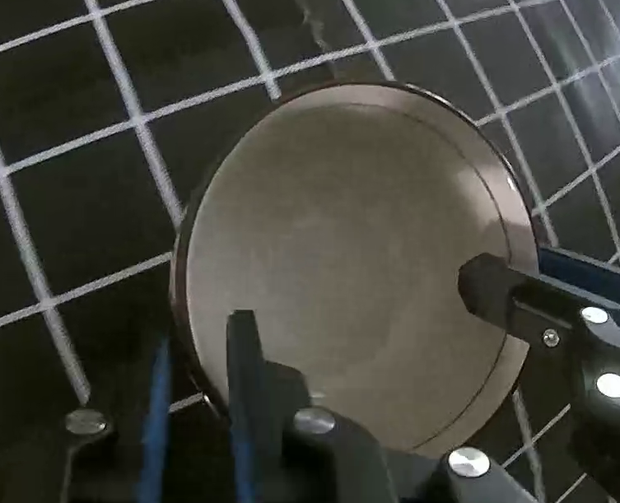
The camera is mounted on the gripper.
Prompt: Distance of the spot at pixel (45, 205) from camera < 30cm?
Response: Yep

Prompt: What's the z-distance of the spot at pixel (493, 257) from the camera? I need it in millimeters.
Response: About 174mm.

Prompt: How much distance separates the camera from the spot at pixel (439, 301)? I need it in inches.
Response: Close to 7.3in.

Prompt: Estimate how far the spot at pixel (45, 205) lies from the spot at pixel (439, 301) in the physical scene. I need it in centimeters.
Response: About 15.1cm apart.

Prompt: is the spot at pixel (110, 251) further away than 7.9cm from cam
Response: Yep

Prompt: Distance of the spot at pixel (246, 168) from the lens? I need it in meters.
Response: About 0.156m from the camera.

